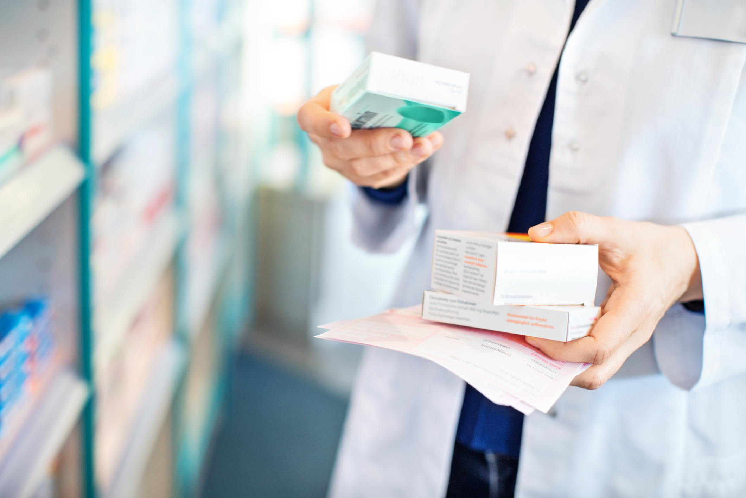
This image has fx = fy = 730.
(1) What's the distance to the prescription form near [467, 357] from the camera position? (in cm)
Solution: 42
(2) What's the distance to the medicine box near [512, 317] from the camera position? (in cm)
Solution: 44
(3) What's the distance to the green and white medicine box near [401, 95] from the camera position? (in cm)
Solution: 40
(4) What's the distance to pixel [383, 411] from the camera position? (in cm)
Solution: 65
